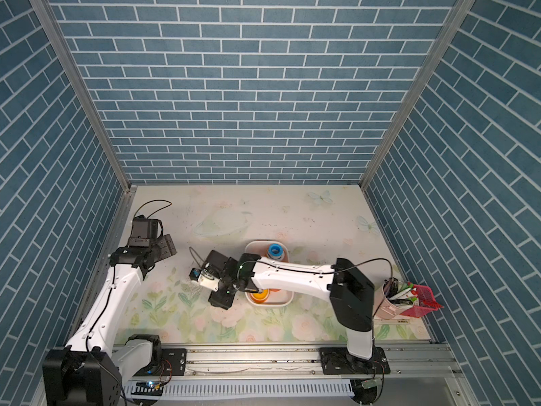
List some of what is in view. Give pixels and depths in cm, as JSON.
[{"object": "aluminium base rail", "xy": [243, 362], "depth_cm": 76.6}]
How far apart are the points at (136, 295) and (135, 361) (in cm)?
34.8
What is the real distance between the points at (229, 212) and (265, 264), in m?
0.579
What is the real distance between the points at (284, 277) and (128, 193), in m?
0.970
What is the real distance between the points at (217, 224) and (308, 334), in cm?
54.2
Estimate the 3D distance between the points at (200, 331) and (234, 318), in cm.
11.8
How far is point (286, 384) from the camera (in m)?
0.721
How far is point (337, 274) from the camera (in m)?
0.529
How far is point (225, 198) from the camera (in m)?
1.181
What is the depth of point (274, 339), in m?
0.798
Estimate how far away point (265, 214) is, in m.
1.129
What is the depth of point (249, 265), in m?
0.601
